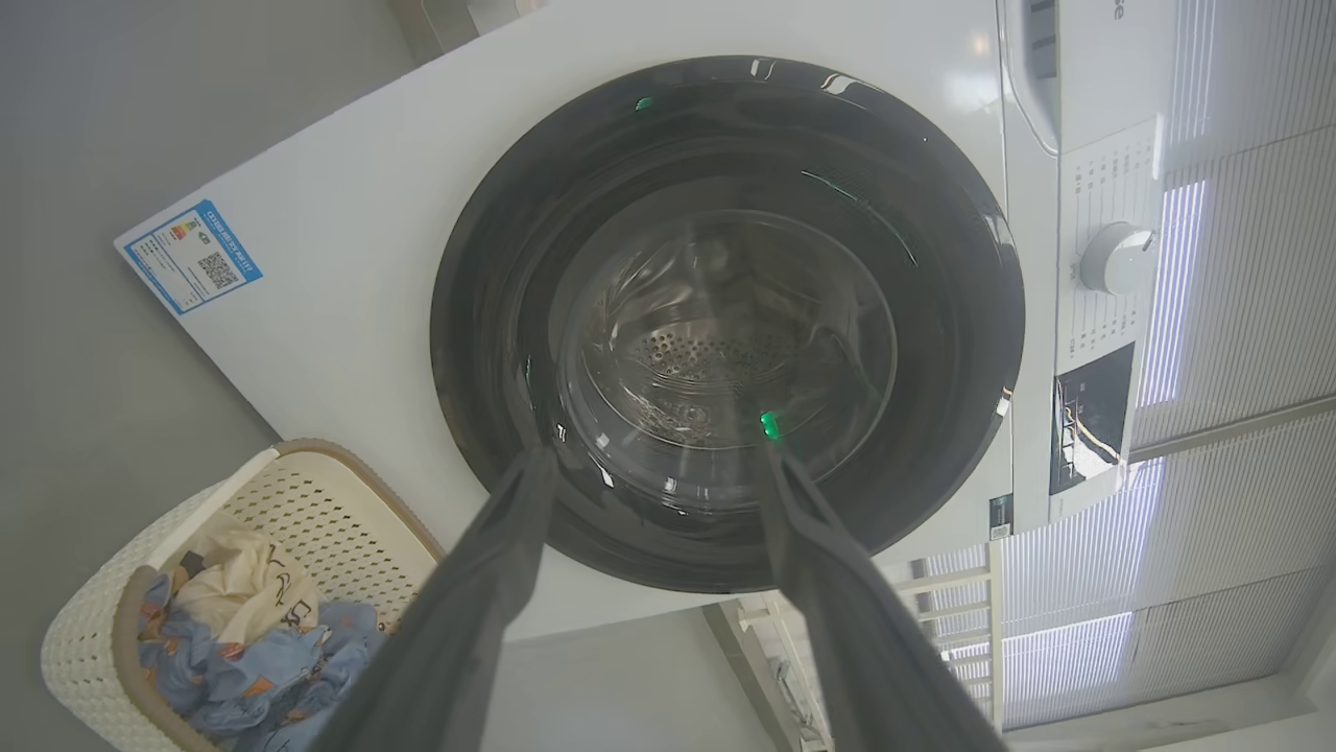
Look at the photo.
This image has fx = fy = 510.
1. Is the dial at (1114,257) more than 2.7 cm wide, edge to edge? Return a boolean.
True
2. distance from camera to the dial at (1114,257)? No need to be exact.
~38 cm
